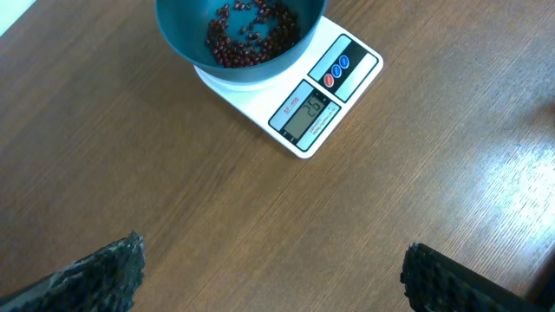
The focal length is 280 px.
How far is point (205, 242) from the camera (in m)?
0.321
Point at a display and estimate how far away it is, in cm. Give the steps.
Pixel: (313, 105)
Opposite edges: (291, 133), (318, 99)
Size in the image = sqrt((318 - 291)^2 + (133 - 99)^2) = 43 px
True size: about 5.1 cm
Distance = focal length * true size / size in the image = 280 * 5.1 / 43 = 33.2 cm
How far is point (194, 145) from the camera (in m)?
0.348
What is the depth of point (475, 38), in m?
0.334
